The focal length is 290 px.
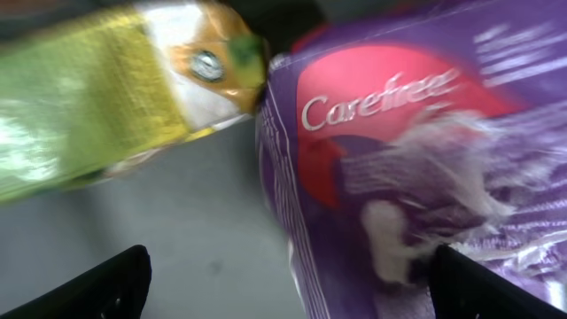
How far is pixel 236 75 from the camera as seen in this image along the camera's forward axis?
8.6 cm

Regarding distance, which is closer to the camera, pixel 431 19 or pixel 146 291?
pixel 431 19

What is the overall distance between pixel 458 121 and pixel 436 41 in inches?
0.87

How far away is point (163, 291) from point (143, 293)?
0.063m

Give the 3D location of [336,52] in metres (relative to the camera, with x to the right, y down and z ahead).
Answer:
(0.014, -0.029, 0.078)

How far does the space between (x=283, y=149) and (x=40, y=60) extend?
68 mm

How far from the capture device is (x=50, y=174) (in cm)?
8.5

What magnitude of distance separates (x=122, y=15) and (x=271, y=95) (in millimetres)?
45

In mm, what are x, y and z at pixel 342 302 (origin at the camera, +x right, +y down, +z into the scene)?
(18, 45, 91)

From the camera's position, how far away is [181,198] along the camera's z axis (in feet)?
0.456

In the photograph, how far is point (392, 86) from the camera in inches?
3.04

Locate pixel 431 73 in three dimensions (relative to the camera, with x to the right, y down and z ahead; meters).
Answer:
(0.039, -0.023, 0.076)

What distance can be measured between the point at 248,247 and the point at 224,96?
0.085 meters

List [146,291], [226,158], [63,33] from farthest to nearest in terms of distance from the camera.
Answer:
[226,158], [146,291], [63,33]

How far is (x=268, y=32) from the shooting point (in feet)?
0.398

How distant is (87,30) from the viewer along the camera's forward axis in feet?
0.245

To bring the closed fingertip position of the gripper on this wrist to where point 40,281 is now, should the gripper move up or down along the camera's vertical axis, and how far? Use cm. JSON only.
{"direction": "down", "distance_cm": 2.9}

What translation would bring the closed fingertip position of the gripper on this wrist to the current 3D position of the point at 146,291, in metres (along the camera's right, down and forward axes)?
(-0.046, 0.010, 0.001)

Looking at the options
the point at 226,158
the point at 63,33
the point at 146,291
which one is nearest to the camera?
the point at 63,33

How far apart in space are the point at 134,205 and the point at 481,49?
0.150 m

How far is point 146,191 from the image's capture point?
138mm

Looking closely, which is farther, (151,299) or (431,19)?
(151,299)

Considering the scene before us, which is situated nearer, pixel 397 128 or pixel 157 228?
pixel 397 128

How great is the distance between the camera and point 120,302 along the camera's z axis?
8.4 cm

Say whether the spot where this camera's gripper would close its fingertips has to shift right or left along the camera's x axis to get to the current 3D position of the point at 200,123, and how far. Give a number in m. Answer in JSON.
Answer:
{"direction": "left", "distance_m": 0.027}

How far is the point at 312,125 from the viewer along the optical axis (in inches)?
3.25

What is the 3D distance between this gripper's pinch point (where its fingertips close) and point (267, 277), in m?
0.061
